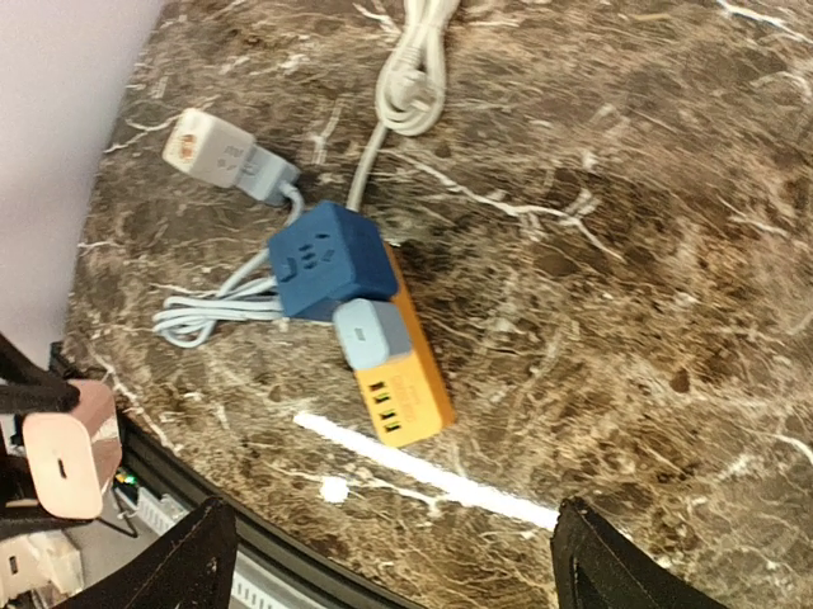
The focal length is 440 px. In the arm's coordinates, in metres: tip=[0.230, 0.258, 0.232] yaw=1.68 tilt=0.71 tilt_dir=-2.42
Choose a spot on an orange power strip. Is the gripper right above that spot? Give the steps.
Orange power strip: at (404, 393)
Spot straight below the gripper: (535, 411)
Gap right in the picture ≈ -0.086 m
Gap up in the picture ≈ 0.014 m
Picture right, in the arm's axes = (cos(yaw), sin(yaw)) = (cos(1.68), sin(1.68)) = (-0.109, 0.994)
Picture up, in the arm's axes = (-sin(yaw), cos(yaw)) = (-0.994, -0.109)
Move = gap right × picture right + gap up × picture up = -0.086 × (-0.109, 0.994) + 0.014 × (-0.994, -0.109) = (-0.005, -0.087) m
Target = tip + move = (0.230, 0.258) + (-0.005, -0.087) = (0.225, 0.171) m
Length of the move = √((-0.005)² + (-0.087)²) = 0.087 m
Lined up (within 0.02 m)? 0.087 ≥ 0.02, so no
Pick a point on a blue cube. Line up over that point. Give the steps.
Blue cube: at (328, 256)
Spot straight below the gripper: (535, 411)
Gap right in the picture ≈ -0.107 m
Gap up in the picture ≈ 0.100 m
Picture right, in the arm's axes = (cos(yaw), sin(yaw)) = (cos(1.68), sin(1.68)) = (-0.109, 0.994)
Picture up, in the arm's axes = (-sin(yaw), cos(yaw)) = (-0.994, -0.109)
Move = gap right × picture right + gap up × picture up = -0.107 × (-0.109, 0.994) + 0.100 × (-0.994, -0.109) = (-0.088, -0.117) m
Target = tip + move = (0.230, 0.258) + (-0.088, -0.117) = (0.142, 0.141) m
Length of the move = √((-0.088)² + (-0.117)²) = 0.146 m
Lined up before the move (within 0.02 m)? 0.146 ≥ 0.02, so no
